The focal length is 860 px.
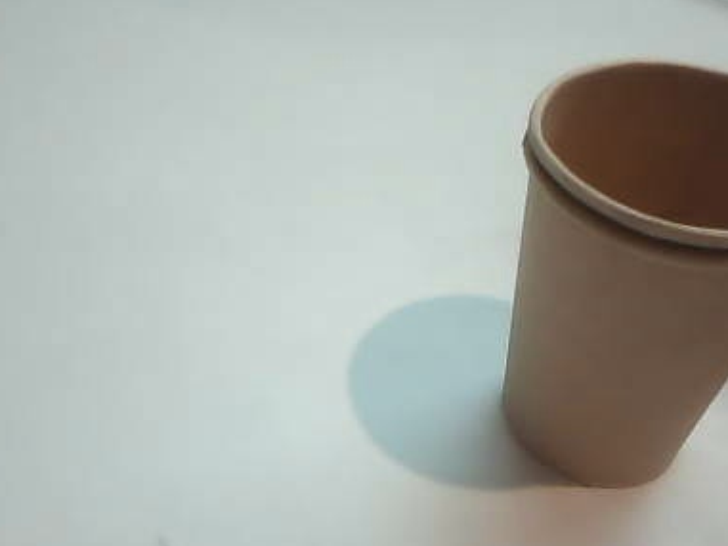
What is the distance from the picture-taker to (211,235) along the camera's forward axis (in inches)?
12.57

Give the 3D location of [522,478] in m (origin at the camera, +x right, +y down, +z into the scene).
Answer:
(0.045, 0.058, 0.246)

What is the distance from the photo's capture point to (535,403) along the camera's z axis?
0.784 feet

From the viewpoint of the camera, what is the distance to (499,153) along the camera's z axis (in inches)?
14.80

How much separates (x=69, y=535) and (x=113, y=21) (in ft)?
0.98

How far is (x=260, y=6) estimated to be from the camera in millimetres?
470

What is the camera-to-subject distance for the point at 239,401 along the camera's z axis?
0.26 metres

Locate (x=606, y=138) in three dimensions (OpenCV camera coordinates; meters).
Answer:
(0.065, -0.036, 0.234)

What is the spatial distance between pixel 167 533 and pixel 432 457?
7.6 centimetres

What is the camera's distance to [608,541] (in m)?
0.23

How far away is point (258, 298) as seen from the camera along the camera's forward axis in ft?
0.97

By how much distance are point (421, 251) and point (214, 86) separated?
0.476 ft

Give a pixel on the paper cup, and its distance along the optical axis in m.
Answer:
[677, 270], 0.180 m

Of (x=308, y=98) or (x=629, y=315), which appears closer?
(x=629, y=315)

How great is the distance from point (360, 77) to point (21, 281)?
0.20m

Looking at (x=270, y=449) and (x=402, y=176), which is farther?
(x=402, y=176)

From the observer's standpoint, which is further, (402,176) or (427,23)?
(427,23)

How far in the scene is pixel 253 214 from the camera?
0.33m
